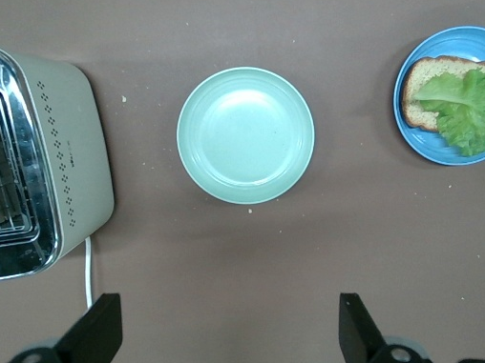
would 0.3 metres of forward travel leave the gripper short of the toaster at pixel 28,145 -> no
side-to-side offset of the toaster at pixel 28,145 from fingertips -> I'd say 222 millimetres left.
